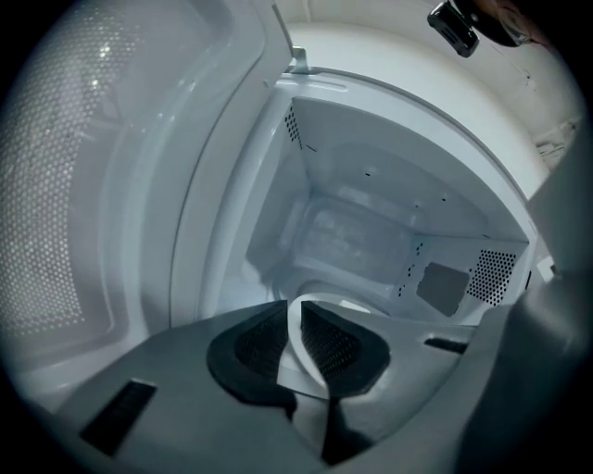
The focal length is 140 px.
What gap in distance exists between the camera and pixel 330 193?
29.2 cm

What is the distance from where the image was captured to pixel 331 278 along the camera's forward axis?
1.003 feet

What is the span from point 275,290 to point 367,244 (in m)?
0.24

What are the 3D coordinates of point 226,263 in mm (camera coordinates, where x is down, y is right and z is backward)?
(18, -44, -83)

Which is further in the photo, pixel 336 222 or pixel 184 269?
pixel 336 222

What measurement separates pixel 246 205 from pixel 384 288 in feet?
1.20

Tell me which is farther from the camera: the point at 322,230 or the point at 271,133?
the point at 322,230

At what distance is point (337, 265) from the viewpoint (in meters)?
0.32

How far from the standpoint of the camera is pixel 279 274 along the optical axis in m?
0.23

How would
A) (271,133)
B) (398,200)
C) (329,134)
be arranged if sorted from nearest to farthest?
(271,133) → (329,134) → (398,200)

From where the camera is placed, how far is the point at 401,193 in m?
0.18

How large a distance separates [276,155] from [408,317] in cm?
33.6

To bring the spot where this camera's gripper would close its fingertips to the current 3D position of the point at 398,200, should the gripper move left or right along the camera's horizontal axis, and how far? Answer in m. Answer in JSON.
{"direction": "right", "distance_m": 0.176}

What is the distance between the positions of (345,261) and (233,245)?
285 mm

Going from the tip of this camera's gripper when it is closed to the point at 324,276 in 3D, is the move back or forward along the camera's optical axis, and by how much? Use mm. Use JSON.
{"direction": "forward", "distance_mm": 196}

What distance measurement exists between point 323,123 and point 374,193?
0.629 ft

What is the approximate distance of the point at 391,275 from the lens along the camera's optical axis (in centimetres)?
29.9

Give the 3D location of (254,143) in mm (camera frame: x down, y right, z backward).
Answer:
(-52, -23, -69)

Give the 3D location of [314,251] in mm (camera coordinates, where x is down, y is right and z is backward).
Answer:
(38, 43, -329)

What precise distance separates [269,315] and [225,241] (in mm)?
53

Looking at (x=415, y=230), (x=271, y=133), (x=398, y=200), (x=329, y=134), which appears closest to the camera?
(x=271, y=133)

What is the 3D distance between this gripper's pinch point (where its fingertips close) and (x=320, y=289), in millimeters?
138

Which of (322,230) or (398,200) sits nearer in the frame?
(398,200)

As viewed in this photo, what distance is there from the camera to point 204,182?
5.5cm

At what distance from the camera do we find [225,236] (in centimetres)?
7.7

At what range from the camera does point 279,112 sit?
69 mm

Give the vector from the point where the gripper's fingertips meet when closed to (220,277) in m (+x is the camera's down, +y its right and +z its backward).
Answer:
(-0.026, -0.057, 0.027)
